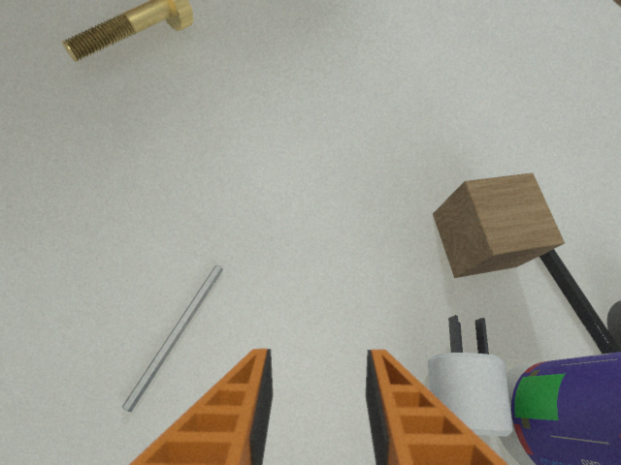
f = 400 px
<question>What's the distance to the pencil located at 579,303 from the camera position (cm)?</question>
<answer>20.7cm</answer>
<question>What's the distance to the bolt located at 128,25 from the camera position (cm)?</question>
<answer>22.5cm</answer>
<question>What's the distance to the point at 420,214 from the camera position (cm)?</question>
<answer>22.3cm</answer>
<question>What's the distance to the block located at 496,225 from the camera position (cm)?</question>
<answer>18.2cm</answer>
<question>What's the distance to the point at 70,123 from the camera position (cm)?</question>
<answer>21.5cm</answer>
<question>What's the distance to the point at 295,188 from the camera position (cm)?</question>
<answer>21.8cm</answer>
